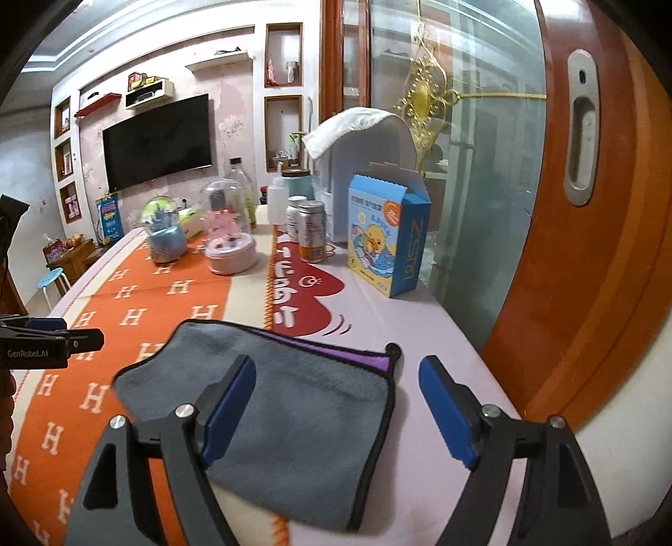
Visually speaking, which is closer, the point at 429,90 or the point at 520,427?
the point at 520,427

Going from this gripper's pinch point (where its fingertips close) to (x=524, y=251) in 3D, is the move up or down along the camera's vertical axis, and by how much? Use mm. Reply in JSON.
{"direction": "up", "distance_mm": 81}

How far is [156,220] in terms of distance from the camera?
476mm

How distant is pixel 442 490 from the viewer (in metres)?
0.161

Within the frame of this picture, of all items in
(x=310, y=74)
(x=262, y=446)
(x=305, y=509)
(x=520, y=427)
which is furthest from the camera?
(x=310, y=74)

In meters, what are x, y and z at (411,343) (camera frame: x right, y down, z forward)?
(0.098, 0.071, 0.324)

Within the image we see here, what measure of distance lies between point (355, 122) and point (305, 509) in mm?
553

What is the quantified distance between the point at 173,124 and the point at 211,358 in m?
2.216

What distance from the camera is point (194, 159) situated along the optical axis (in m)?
1.684

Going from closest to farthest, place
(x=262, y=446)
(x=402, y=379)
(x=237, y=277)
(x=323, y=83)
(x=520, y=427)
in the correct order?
(x=520, y=427) → (x=262, y=446) → (x=402, y=379) → (x=237, y=277) → (x=323, y=83)

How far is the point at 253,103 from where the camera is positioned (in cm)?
153.0

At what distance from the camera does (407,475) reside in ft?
0.588

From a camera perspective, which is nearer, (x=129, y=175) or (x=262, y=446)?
(x=262, y=446)

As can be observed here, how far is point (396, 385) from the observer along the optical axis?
0.878ft

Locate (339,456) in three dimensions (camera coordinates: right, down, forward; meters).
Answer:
(0.002, 0.140, 0.182)

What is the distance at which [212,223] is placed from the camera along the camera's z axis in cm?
43.9

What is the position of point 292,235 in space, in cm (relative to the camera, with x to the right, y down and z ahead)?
(-10.4, -12.4, 58.2)

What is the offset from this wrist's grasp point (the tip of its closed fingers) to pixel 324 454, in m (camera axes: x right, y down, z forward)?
(-0.012, 0.103, 0.056)

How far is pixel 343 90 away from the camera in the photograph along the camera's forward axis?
3.355ft

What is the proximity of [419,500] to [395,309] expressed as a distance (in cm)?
27.5

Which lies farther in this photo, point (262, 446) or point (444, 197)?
point (444, 197)

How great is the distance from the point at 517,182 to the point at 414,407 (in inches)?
12.80

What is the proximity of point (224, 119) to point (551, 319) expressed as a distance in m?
2.291

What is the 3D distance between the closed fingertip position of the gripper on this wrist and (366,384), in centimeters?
14.3

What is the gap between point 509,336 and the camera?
27.3 centimetres

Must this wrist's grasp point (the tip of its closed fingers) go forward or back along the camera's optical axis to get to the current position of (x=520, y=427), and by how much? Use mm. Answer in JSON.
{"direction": "back", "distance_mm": 67}

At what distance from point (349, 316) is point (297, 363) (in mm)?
118
